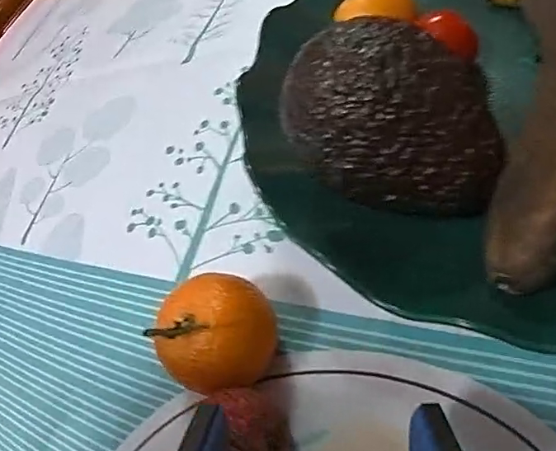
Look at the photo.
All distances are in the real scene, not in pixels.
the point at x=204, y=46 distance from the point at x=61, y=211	5 in
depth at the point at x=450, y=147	5 in
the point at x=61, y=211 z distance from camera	10 in
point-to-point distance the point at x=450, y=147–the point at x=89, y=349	6 in
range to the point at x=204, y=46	11 in
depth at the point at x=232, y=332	6 in
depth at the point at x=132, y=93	12 in
